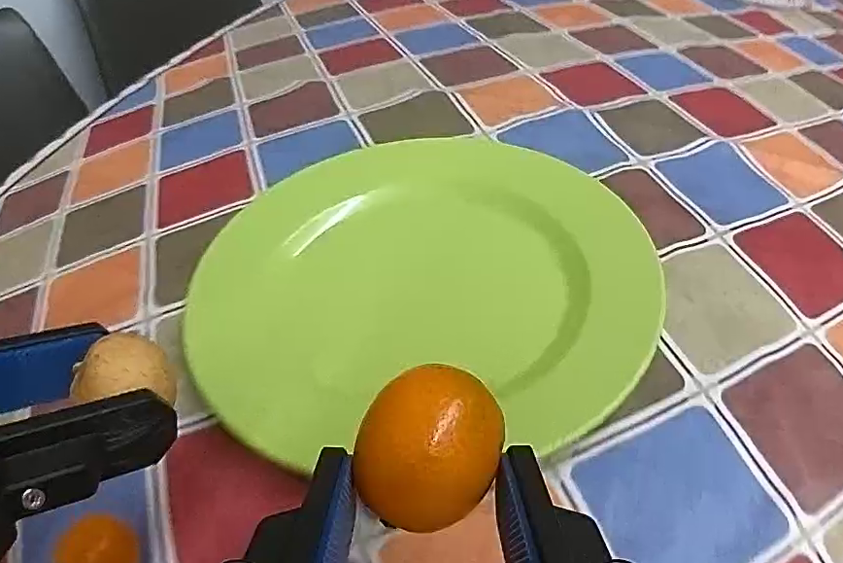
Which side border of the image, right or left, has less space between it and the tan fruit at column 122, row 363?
left
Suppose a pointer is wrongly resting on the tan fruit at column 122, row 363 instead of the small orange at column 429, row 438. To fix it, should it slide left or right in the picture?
right
